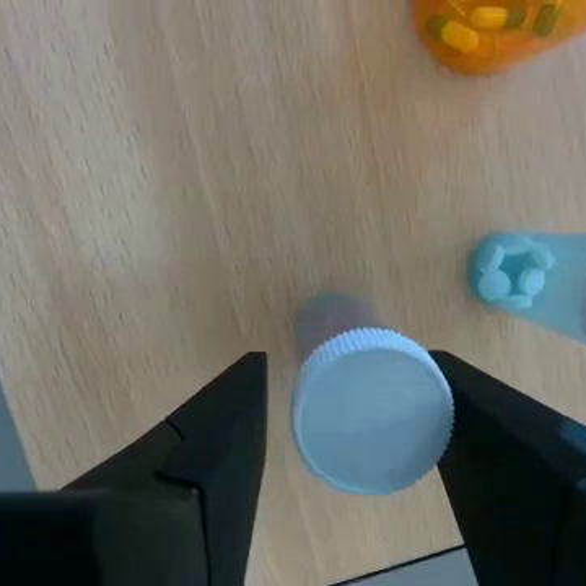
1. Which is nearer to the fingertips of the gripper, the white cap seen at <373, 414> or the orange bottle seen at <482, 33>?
white cap
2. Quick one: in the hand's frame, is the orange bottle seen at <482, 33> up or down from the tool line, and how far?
70 mm up
